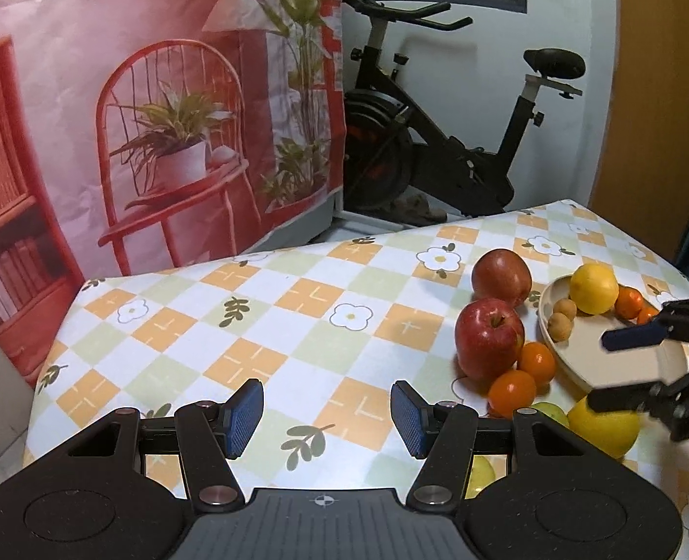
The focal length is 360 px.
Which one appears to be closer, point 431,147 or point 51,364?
point 51,364

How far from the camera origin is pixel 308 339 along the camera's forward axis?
33.1 centimetres

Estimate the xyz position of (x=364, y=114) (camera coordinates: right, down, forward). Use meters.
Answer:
(0.082, -0.621, 1.275)

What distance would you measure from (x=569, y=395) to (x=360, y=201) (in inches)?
51.35

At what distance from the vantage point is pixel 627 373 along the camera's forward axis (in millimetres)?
276

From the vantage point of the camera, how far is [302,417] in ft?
0.862

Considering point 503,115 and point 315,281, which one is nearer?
point 315,281

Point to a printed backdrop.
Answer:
[137, 117]

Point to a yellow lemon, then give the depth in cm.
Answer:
(605,430), 19.2 cm

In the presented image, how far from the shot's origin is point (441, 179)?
131.4cm

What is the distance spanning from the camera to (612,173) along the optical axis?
0.730 m

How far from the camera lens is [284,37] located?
847 mm

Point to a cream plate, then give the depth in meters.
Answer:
(625, 367), 0.282 meters

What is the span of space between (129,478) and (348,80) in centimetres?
145.2

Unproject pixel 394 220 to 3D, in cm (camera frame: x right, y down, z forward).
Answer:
(20.6, -24.5, 149.4)

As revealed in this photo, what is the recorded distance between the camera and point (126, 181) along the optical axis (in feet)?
1.975

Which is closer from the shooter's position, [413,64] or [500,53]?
[500,53]

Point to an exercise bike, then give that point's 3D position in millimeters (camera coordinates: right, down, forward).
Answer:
(430, 142), at (313, -498, 1237)

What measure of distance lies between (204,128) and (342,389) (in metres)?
0.697

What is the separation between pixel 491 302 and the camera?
283 mm

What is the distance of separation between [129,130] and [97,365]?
0.487 m
